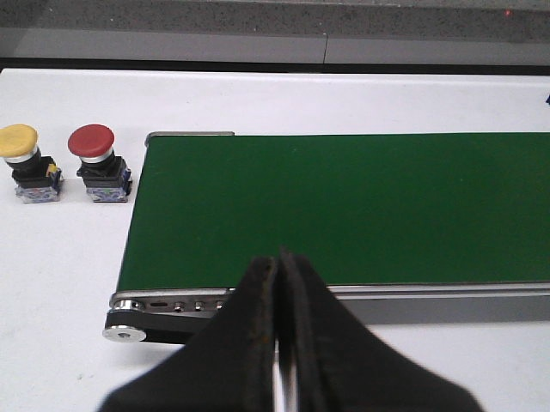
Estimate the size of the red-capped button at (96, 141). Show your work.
Physical size ~ 3.8 cm
Edge pixels: (68, 141), (113, 141)
Size in the image = 113 - 68 = 45 px
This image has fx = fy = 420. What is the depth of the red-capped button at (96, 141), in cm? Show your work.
Depth = focal length * physical size / size in the image = 420 * 3.8 / 45 = 35.5 cm
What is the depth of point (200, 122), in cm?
49.3
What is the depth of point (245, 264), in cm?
30.1
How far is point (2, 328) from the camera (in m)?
0.336
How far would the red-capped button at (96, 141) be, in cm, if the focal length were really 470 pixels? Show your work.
Depth = focal length * physical size / size in the image = 470 * 3.8 / 45 = 39.7 cm
